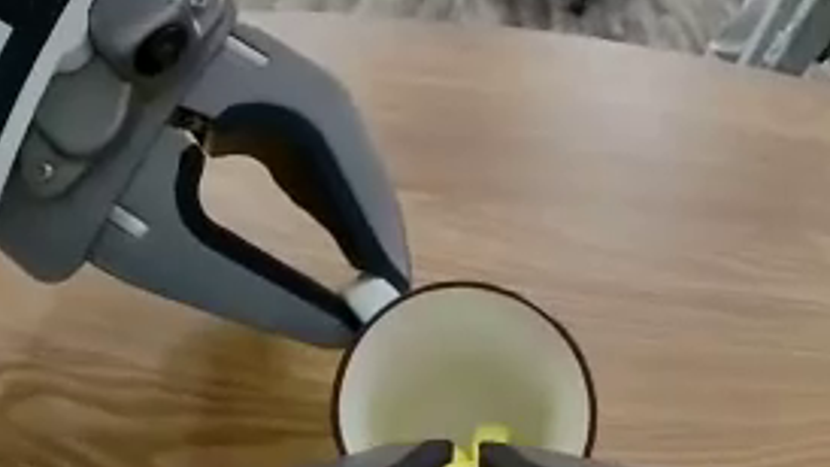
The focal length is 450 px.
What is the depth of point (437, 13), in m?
1.79
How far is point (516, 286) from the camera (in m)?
0.26
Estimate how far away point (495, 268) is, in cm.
26.3
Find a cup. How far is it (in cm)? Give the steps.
Pixel: (461, 371)
Endpoints: (340, 367), (589, 370)
Span in pixels = sqrt((589 - 340)**2 + (370 - 367)**2) = 249 px
True span ~ 7.6 cm
Depth = focal length * true span / span in pixels = 450 * 7.6 / 249 = 13.7 cm
